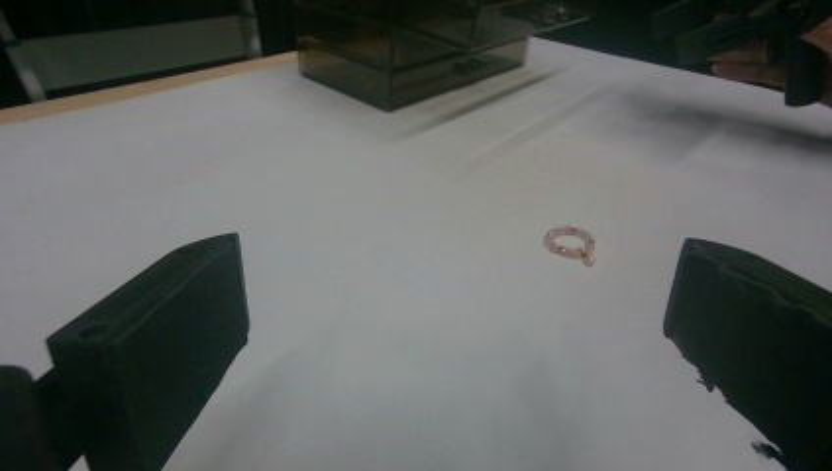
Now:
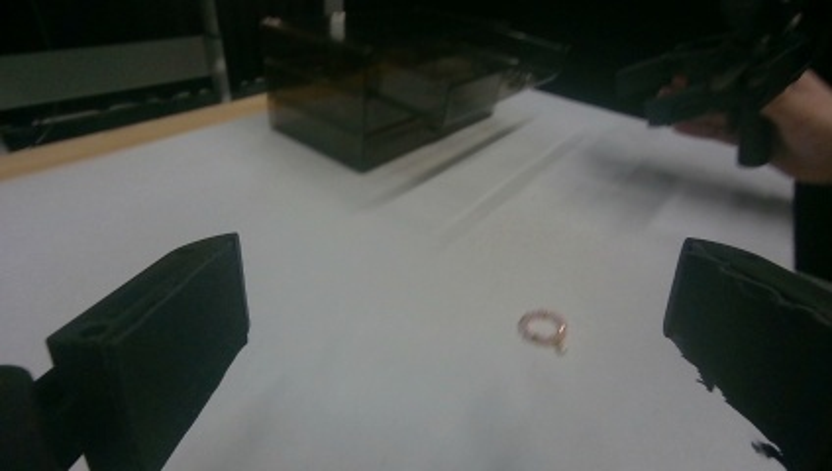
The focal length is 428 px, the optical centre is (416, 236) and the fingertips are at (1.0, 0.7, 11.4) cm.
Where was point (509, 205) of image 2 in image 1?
[539, 140]
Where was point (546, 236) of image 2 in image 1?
[576, 166]
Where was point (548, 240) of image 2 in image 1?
[578, 170]
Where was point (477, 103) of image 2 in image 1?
[507, 32]
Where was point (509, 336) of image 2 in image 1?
[534, 249]
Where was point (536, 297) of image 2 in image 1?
[563, 217]
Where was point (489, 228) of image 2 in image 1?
[517, 159]
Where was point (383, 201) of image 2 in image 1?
[408, 136]
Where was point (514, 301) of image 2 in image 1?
[539, 220]
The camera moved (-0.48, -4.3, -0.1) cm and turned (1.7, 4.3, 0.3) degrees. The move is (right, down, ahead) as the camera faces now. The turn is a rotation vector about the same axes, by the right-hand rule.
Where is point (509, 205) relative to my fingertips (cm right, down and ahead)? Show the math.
In image 1: (539, 140)
Lens distortion: small
With the camera's turn undone = (539, 140) rotated by (-1.7, -4.3, -0.3) degrees = (504, 154)
Disparity in y = 154 - 205 = -51 px
Pixels from centre = 154 - 236 = -82 px
Depth = (focal length × move down - pixels from centre × move ahead) / disparity = (428 × (-4.3) - (-82) × (-0.1)) / (-51) = (-1840.4 - 8.2) / (-51) = -1848.6 / (-51) = 36.2 cm
Right of the camera = (x - centre x) × depth / focal length = (509 - 416) × 36.2 / 428 = 7.9 cm
Down from the camera = (y - centre y) × depth / focal length = (205 - 236) × 36.2 / 428 = -2.6 cm
Offset = (right, down, depth) - fingertips = (7.9, -2.6, 36.2) - (1.0, 0.7, 11.4) = (6.9, -3.3, 24.8) cm
Would closing now pinch that exact spot? no
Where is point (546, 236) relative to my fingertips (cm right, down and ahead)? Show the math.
In image 1: (576, 166)
Lens distortion: small
With the camera's turn undone = (576, 166) rotated by (-1.7, -4.3, -0.3) degrees = (539, 180)
Disparity in y = 180 - 236 = -56 px
Pixels from centre = 180 - 236 = -56 px
Depth = (focal length × move down - pixels from centre × move ahead) / disparity = (428 × (-4.3) - (-56) × (-0.1)) / (-56) = (-1840.4 - 5.6) / (-56) = -1846 / (-56) = 33.0 cm
Right of the camera = (x - centre x) × depth / focal length = (546 - 416) × 33.0 / 428 = 10.0 cm
Down from the camera = (y - centre y) × depth / focal length = (236 - 236) × 33.0 / 428 = 0.0 cm
Offset = (right, down, depth) - fingertips = (10.0, 0.0, 33.0) - (1.0, 0.7, 11.4) = (9.0, -0.7, 21.6) cm
Would closing now pinch that exact spot? no
